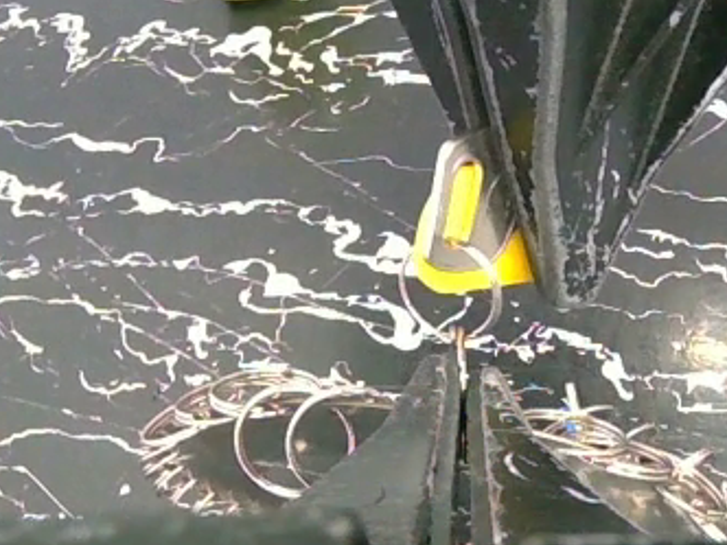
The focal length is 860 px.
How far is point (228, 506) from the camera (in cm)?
38.2
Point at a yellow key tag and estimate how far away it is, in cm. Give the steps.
Location: (467, 211)
Edges: (416, 236), (507, 205)
Apparent span = sqrt((507 - 416)^2 + (236 - 205)^2) = 96 px
True span: about 1.6 cm
Distance = focal length * true span / apparent span = 860 * 1.6 / 96 = 14.3 cm
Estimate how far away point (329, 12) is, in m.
0.54
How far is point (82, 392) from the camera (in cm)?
42.8
